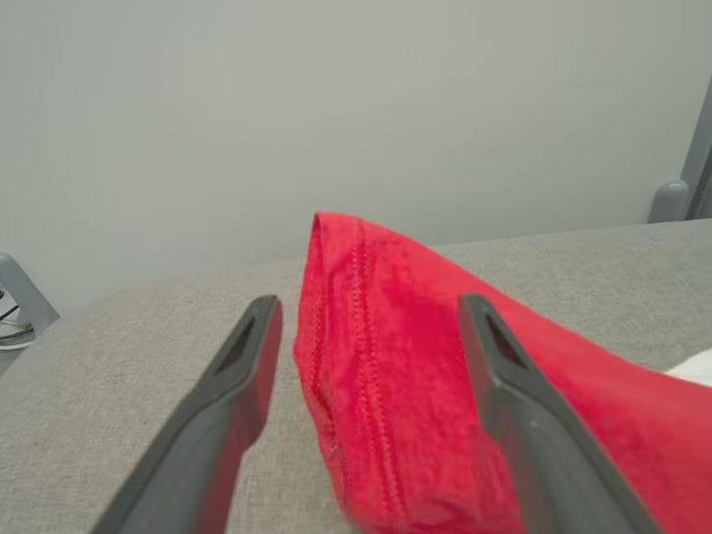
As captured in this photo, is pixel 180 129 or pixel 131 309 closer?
pixel 131 309

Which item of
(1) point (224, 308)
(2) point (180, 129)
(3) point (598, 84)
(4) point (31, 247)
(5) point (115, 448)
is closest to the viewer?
(5) point (115, 448)

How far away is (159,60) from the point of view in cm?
46.6

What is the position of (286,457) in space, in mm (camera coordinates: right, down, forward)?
(-31, 85, 209)

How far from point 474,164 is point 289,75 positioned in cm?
23.2

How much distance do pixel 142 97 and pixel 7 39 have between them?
136 mm

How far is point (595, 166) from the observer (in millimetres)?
527

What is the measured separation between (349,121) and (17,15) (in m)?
0.342

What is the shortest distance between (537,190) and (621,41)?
7.21 inches

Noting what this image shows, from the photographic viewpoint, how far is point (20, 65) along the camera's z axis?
1.548 ft

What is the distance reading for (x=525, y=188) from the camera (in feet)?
1.801

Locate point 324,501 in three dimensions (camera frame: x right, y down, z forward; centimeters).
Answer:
(-1.2, 9.5, 19.0)

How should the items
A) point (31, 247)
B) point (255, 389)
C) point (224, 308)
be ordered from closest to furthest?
point (255, 389) < point (224, 308) < point (31, 247)

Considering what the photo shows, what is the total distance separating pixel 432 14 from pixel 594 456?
0.457 meters

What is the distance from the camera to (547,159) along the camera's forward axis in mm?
524

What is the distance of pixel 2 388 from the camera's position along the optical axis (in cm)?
30.4

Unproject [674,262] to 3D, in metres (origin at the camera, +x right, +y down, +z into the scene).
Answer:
(0.194, -0.002, 0.265)

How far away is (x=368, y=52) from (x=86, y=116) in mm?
320

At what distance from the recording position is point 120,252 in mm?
640

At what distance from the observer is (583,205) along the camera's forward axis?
56.3cm

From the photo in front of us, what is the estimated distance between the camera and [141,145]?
0.531 m

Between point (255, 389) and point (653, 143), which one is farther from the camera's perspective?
point (653, 143)

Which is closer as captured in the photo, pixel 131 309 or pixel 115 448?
pixel 115 448
